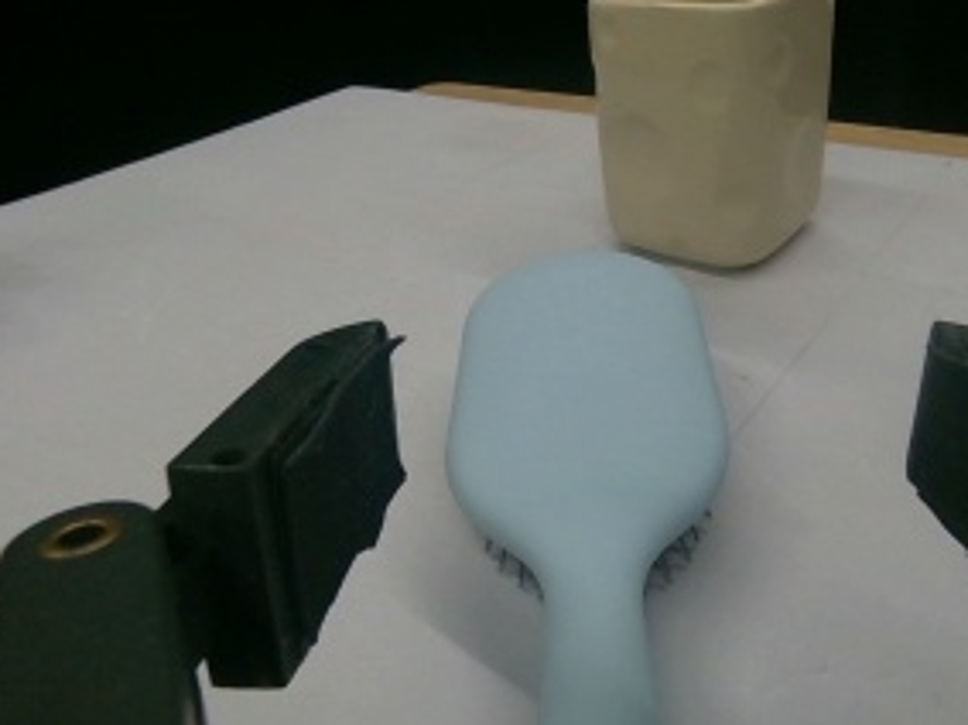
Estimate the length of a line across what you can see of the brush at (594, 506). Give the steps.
Actual span ≈ 5.7 cm
Opposite edges: (463, 506), (706, 506)
Span in the image = 706 − 463 = 243 px
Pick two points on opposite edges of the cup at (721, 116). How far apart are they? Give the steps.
Actual span ≈ 9.3 cm
Opposite edges: (600, 116), (826, 116)
Span in the image = 826 − 600 = 226 px
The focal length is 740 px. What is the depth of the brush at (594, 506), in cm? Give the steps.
Depth = focal length × actual span ÷ span in the image = 740 × 5.7 ÷ 243 = 17.4 cm
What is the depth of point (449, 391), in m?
0.264
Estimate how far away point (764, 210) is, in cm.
29.9
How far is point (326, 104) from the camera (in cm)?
61.0
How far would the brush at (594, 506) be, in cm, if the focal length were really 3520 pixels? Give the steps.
Depth = focal length × actual span ÷ span in the image = 3520 × 5.7 ÷ 243 = 82.6 cm
